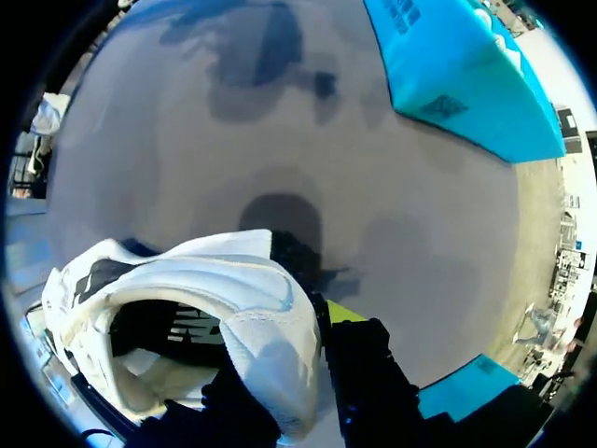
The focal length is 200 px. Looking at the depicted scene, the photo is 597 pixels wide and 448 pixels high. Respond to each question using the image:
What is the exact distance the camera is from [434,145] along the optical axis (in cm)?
17.8

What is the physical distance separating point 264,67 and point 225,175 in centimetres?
12.0

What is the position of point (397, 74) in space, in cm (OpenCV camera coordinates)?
(9.0, -16.2, 14.2)

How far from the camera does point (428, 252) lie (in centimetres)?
18.8

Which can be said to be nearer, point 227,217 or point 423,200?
point 227,217

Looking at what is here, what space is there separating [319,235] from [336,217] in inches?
0.83

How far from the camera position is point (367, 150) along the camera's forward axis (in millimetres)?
168

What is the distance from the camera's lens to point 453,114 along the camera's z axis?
13.7 centimetres

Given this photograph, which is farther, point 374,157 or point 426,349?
point 426,349

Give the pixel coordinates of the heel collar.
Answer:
[266, 317]

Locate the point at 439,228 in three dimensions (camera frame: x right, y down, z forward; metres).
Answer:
(0.144, -0.001, 0.188)

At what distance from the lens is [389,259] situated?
0.593 ft

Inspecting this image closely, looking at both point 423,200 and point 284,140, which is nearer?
point 284,140

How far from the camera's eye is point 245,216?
158 mm

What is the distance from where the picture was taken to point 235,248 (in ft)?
0.383

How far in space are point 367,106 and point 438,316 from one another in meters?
0.266

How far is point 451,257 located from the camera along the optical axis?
0.195 meters

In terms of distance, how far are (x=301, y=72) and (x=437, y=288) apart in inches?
11.19
